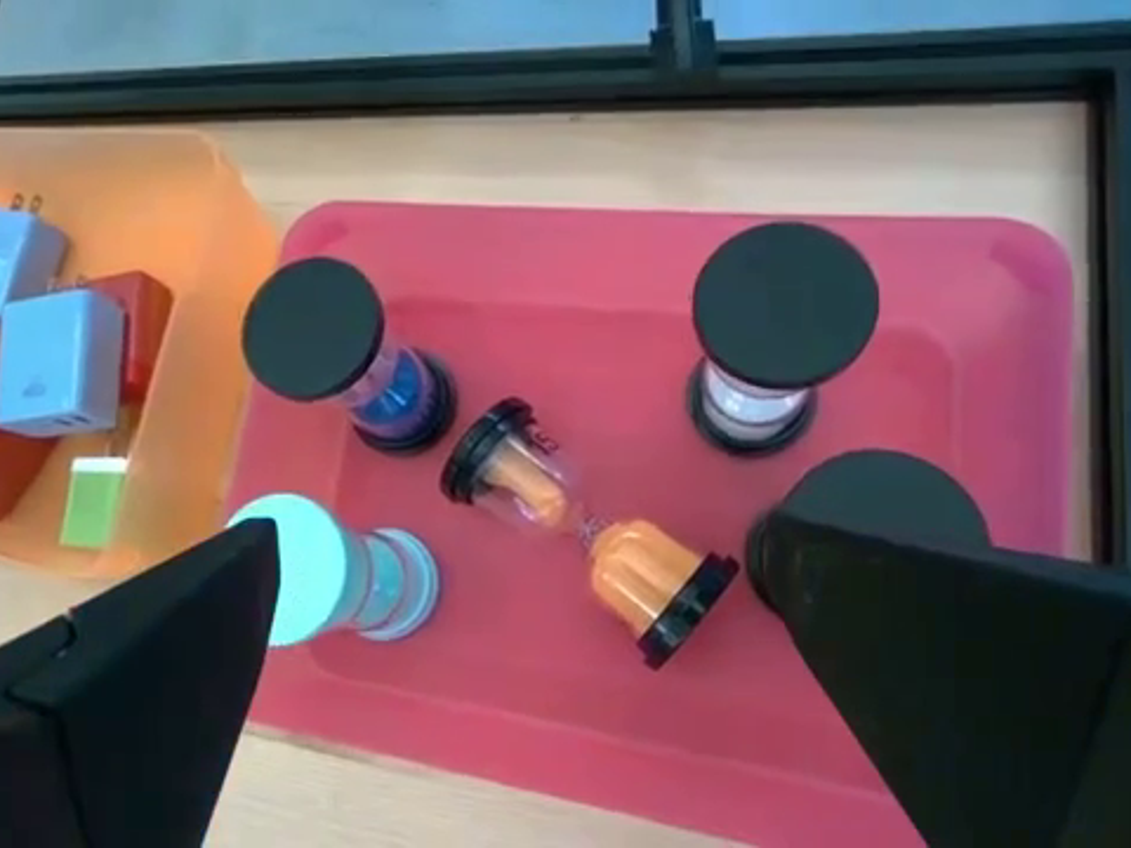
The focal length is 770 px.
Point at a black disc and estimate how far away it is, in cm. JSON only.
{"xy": [785, 283], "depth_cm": 20.3}
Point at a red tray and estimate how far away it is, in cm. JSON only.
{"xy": [540, 293], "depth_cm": 32.5}
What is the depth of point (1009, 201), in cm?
29.0
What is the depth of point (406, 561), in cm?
29.2
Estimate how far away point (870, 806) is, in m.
0.254
